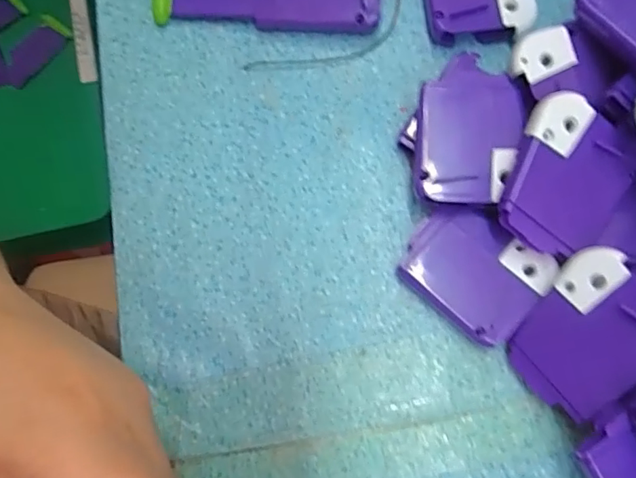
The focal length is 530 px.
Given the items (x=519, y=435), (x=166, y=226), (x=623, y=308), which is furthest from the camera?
(x=166, y=226)

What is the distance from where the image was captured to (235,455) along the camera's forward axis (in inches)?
9.03

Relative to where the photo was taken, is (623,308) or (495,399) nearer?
(623,308)

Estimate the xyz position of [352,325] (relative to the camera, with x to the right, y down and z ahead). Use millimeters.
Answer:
(16, 41, 244)

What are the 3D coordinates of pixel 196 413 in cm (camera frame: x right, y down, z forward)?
(-5.4, 7.9, 23.6)

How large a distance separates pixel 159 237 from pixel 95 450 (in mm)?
138

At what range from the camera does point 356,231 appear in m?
0.256

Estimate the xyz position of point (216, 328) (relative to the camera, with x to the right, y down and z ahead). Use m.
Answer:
(-0.046, 0.042, 0.246)

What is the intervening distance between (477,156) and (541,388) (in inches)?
4.11

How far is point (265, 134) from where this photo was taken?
0.273 m

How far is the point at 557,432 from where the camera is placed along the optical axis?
0.224 meters

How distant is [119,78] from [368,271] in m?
0.162

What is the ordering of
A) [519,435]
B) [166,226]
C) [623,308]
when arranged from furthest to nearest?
[166,226] > [519,435] > [623,308]

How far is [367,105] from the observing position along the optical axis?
0.897 ft

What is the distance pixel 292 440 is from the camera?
0.752 feet

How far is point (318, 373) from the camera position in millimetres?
238

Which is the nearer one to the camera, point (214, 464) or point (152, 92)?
point (214, 464)

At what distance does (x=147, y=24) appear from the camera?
0.961 ft

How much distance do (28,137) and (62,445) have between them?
58.7cm

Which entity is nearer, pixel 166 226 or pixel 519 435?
pixel 519 435

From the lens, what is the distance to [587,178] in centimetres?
22.5

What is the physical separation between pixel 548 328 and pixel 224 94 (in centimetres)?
19.2
